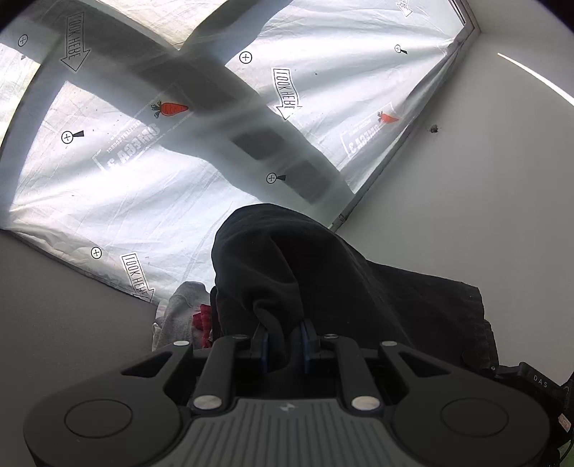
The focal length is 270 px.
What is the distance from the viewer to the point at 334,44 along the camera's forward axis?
49.5cm

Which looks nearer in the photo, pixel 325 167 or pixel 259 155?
pixel 259 155

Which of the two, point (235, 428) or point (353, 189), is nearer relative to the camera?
point (235, 428)

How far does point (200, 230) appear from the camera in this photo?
61.1cm

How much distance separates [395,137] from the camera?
2.258 feet

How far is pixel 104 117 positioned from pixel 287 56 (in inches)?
15.99

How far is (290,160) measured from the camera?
1.985 ft

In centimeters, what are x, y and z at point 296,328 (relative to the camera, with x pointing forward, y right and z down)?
(13.2, 0.4, 3.5)

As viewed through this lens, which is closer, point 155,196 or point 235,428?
point 235,428

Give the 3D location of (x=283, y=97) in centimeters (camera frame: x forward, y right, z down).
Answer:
(52.1, -1.0, -35.6)

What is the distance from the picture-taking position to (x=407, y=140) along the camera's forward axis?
0.708 metres

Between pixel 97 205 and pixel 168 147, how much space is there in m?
0.201

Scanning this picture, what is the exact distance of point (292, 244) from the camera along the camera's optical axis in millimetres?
153

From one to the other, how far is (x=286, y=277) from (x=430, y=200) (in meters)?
0.589

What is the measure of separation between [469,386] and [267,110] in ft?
1.951

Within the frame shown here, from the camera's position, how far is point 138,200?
50.7 centimetres

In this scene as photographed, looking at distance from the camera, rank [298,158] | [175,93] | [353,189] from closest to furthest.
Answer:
[175,93] < [298,158] < [353,189]

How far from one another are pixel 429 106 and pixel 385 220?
17.75 inches

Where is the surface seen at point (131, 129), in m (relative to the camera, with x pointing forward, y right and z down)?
(0.421, -0.310, -0.256)

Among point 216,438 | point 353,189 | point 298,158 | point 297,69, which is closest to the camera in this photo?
point 216,438

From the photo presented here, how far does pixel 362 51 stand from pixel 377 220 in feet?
1.524

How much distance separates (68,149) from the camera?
1.221 ft

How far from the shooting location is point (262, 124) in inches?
20.99
